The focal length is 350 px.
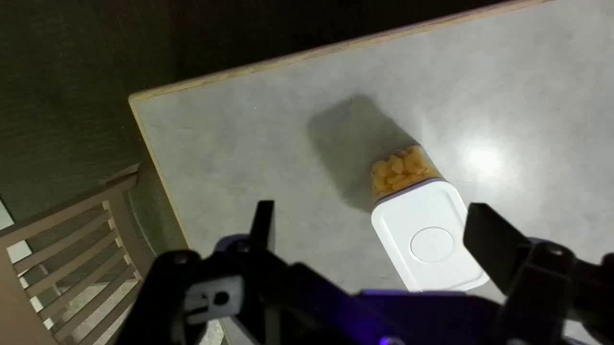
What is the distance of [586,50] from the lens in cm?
47.7

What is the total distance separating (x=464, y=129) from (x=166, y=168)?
502 mm

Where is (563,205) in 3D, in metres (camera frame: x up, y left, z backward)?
(-0.051, -0.411, -0.568)

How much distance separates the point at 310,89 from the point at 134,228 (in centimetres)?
74.8

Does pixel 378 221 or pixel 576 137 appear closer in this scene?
pixel 378 221

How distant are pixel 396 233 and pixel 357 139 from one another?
7.31 inches

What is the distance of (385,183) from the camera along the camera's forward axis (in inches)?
20.16

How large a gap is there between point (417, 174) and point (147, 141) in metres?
0.45

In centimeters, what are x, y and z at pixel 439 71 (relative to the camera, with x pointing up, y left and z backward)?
(14.9, -18.8, -50.6)

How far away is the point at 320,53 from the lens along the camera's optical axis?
1.695 ft

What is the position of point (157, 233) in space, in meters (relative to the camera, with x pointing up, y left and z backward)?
(-0.172, 0.444, -1.033)

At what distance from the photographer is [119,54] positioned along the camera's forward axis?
1.19m

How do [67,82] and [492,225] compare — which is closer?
[492,225]

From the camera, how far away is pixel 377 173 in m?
0.54

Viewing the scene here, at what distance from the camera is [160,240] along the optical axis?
3.415 feet

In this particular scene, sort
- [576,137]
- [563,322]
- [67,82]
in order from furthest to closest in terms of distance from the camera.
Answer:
[67,82] > [576,137] > [563,322]

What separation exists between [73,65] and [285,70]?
3.485 feet

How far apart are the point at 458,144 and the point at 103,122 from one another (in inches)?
49.45

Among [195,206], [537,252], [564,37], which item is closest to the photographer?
[537,252]

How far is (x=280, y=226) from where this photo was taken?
0.64m

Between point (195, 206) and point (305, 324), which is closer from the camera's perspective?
point (305, 324)

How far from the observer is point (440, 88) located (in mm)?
516

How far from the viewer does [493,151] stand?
1.788 feet
